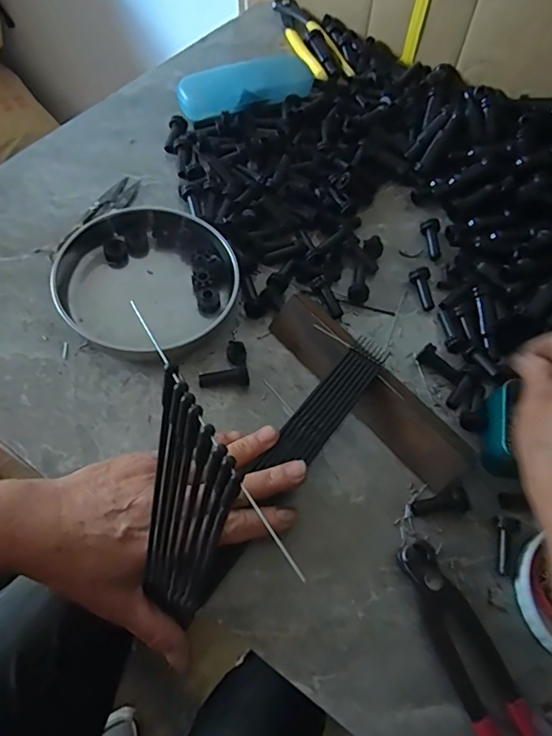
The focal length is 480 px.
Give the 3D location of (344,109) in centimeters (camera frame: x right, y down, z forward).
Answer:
(7.5, -28.4, 53.1)

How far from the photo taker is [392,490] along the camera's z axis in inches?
13.69

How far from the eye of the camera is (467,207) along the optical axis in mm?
470

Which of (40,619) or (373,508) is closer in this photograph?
(373,508)

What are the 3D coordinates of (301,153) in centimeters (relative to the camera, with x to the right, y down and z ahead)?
(2.6, -21.9, 49.4)

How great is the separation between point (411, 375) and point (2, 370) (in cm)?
31.8

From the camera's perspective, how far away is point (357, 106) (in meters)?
0.54

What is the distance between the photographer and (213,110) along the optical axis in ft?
1.67

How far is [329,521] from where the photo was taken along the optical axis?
1.107 ft

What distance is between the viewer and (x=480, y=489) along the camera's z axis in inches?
13.98

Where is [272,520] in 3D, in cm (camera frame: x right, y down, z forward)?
(-0.2, 9.6, 30.6)

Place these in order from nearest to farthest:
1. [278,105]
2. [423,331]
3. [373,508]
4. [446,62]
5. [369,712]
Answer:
1. [369,712]
2. [373,508]
3. [423,331]
4. [278,105]
5. [446,62]

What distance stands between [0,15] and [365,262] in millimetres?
1118

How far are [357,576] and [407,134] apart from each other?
0.46 metres

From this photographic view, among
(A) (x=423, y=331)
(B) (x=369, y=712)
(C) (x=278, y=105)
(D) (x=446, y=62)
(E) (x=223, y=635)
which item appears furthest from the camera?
(E) (x=223, y=635)

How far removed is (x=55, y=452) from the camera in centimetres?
33.9

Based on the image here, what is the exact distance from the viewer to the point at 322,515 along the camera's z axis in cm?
33.9

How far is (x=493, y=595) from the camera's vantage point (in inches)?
12.79

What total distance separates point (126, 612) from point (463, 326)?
1.099 feet

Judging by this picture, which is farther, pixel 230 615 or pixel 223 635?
pixel 223 635

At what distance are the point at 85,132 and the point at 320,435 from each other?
396mm

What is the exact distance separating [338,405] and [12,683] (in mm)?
399
